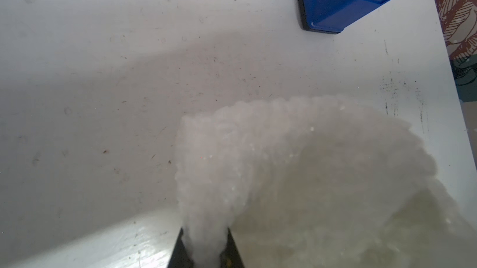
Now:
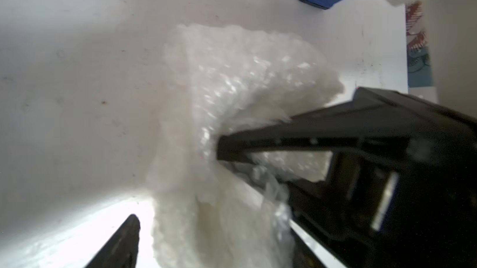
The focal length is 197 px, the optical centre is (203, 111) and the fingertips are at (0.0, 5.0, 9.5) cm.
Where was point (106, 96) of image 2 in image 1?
[108, 146]
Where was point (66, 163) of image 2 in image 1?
[70, 212]
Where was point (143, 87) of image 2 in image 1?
[144, 133]
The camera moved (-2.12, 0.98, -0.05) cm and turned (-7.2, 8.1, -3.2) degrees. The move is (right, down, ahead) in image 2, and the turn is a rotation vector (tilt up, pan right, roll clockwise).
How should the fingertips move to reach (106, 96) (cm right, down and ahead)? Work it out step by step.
In image 1: (108, 146)
Lens distortion: small
With the camera's turn undone = (108, 146) rotated by (7.2, -8.1, 3.2) degrees = (71, 116)
Shift in x = 71 − 106 = -35 px
Pixels from centre = 71 − 203 = -132 px
Depth = (focal length × move right − pixels from centre × move ahead) / shift = (197 × (-2.12) − (-132) × (-0.05)) / (-35) = (-417.64 − 6.6) / (-35) = -424.24 / (-35) = 12.1 cm
Right of the camera = (x − centre x) × depth / focal length = (106 − 203) × 12.1 / 197 = -6.0 cm
Down from the camera = (y − centre y) × depth / focal length = (96 − 111) × 12.1 / 197 = -0.9 cm
Offset = (right, down, depth) − fingertips = (-6.0, -0.9, 12.1) − (0.0, 5.0, 9.5) = (-6.0, -5.9, 2.6) cm
Would closing now pinch that exact spot? no
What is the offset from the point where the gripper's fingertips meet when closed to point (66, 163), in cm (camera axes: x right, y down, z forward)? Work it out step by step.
In image 1: (70, 212)
Lens distortion: small
With the camera's turn undone = (70, 212) rotated by (7.2, -8.1, 3.2) degrees = (29, 183)
Shift in x = 29 − 66 = -37 px
Pixels from centre = 29 − 203 = -174 px
Depth = (focal length × move right − pixels from centre × move ahead) / shift = (197 × (-2.12) − (-174) × (-0.05)) / (-37) = (-417.64 − 8.7) / (-37) = -426.34 / (-37) = 11.5 cm
Right of the camera ≈ -8.0 cm
Down from the camera ≈ 2.8 cm
Offset = (right, down, depth) − fingertips = (-8.0, 2.8, 11.5) − (0.0, 5.0, 9.5) = (-8.0, -2.2, 2.0) cm
Would closing now pinch that exact spot? no
